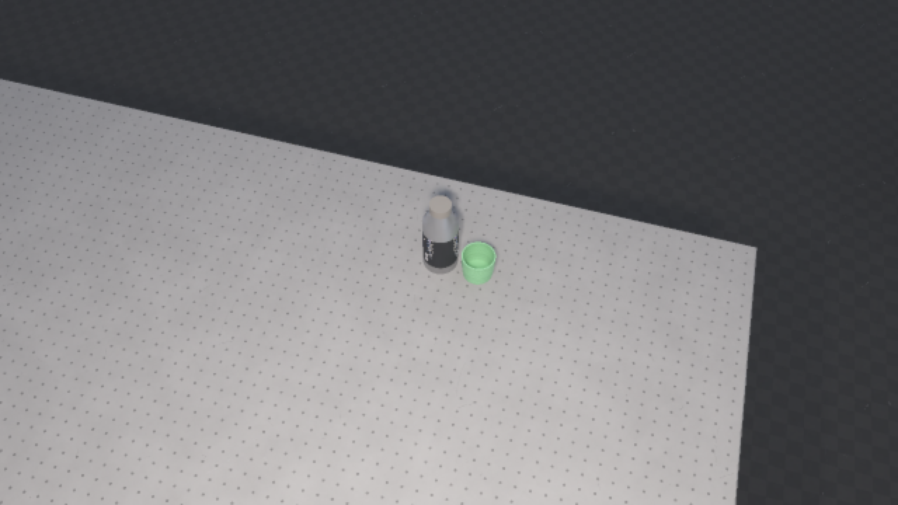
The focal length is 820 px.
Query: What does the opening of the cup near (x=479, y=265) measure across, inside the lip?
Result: 4.4 centimetres
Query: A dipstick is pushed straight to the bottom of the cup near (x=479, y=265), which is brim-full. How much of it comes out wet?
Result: 3.8 centimetres
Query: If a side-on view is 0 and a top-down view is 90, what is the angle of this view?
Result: 55 deg
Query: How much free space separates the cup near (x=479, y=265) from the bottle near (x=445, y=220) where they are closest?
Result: 0.8 centimetres
